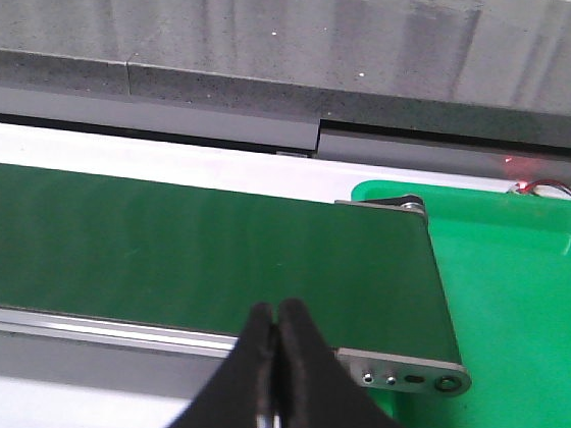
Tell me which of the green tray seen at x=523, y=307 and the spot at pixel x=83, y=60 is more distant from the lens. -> The spot at pixel x=83, y=60
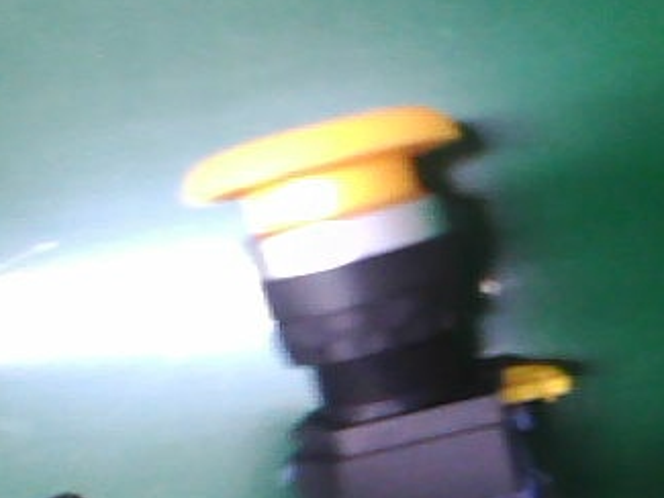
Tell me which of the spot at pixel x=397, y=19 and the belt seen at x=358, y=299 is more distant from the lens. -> The spot at pixel x=397, y=19
